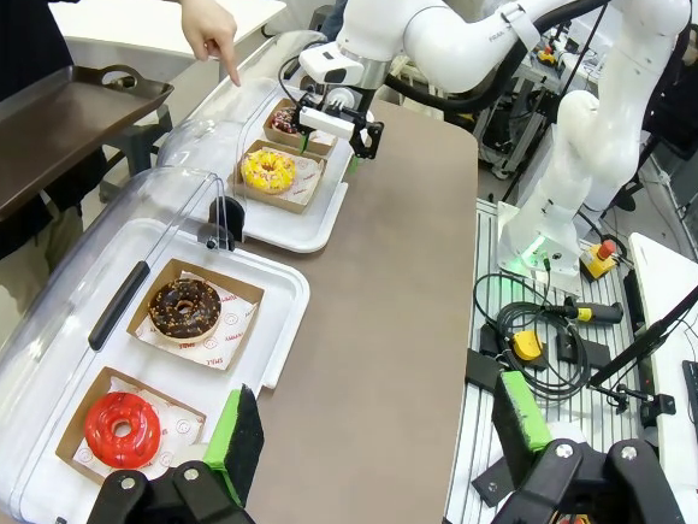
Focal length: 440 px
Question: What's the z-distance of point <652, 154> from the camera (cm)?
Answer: 321.7 centimetres

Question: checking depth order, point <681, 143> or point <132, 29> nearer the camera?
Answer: point <132, 29>

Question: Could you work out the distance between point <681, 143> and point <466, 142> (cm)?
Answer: 181.8 centimetres

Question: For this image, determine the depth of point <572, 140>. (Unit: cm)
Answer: 77.9 centimetres

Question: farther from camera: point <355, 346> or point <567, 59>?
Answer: point <567, 59>

